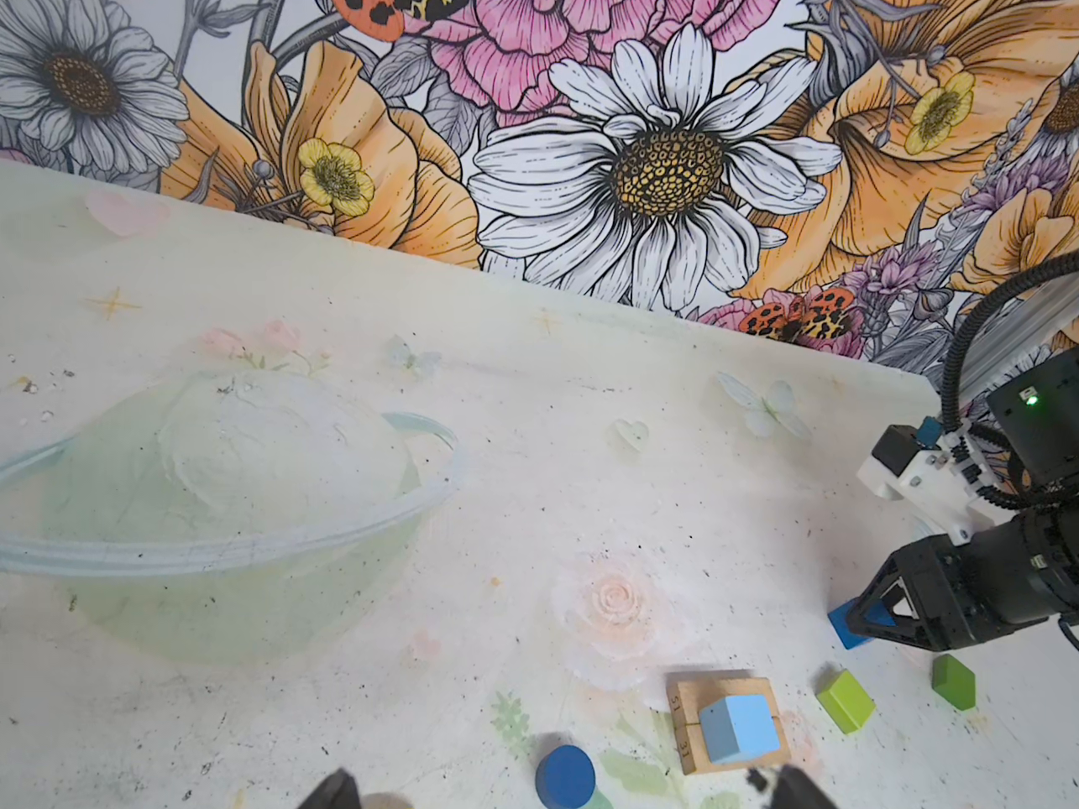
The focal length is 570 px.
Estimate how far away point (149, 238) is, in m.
0.42
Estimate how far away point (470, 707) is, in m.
0.32
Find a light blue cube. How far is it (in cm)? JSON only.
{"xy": [735, 721], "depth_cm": 32.7}
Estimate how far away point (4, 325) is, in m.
0.34
